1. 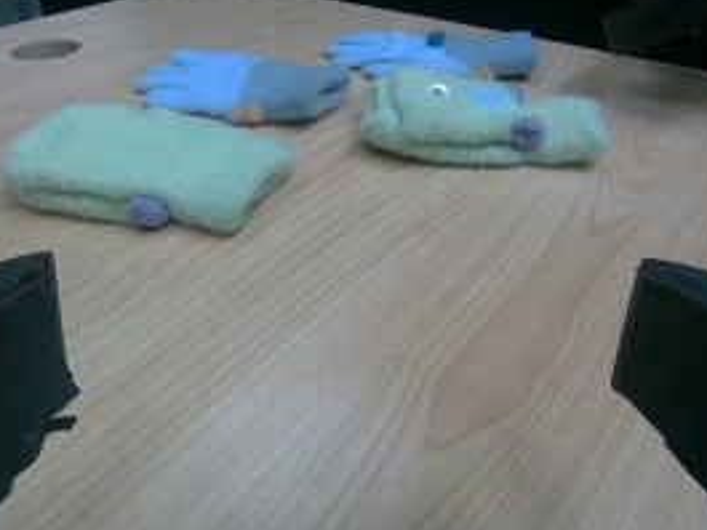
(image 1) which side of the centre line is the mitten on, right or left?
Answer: left
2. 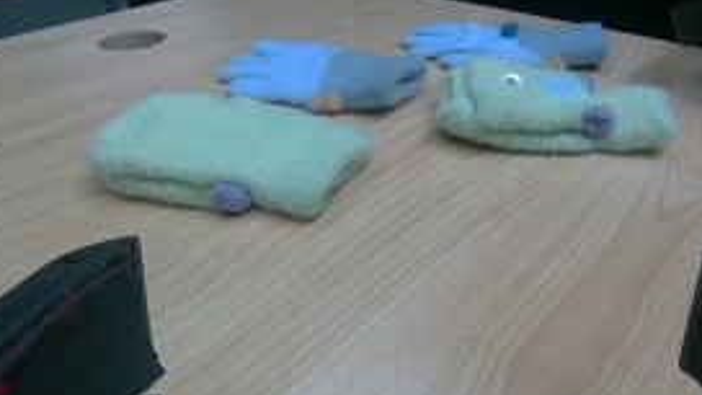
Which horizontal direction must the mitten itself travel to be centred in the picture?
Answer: right
